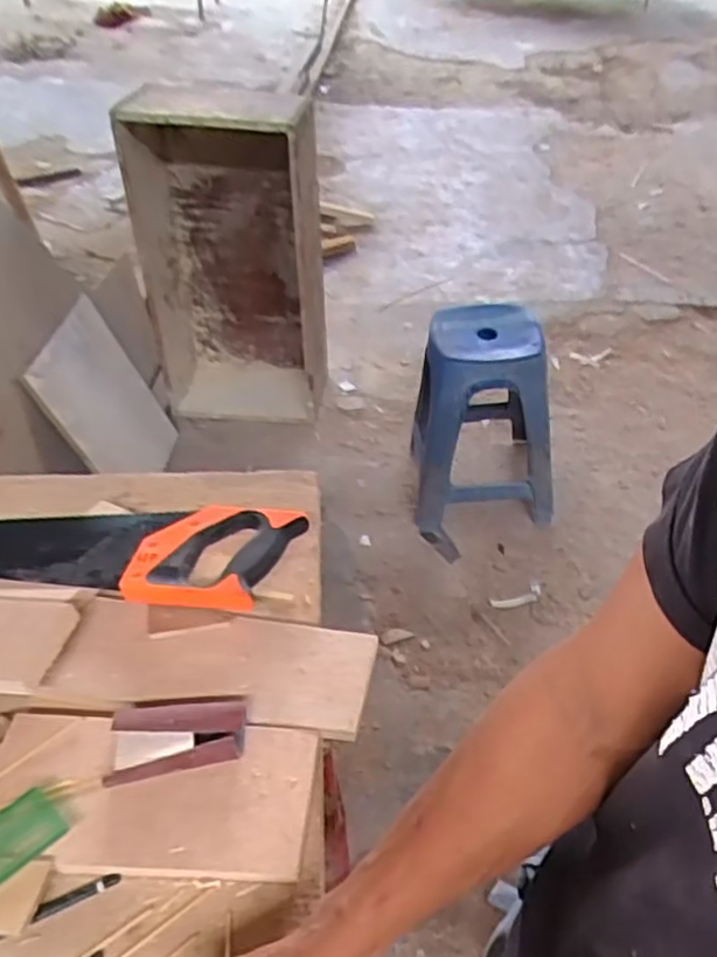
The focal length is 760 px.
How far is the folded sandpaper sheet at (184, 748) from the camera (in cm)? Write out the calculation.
Endpoints: (113, 749), (246, 719)
Actual span: about 10.8 cm
Apparent span = sqrt((246 - 113)^2 + (749 - 719)^2) = 136 px
Depth = focal length * actual span / apparent span = 760 * 10.8 / 136 = 60.4 cm
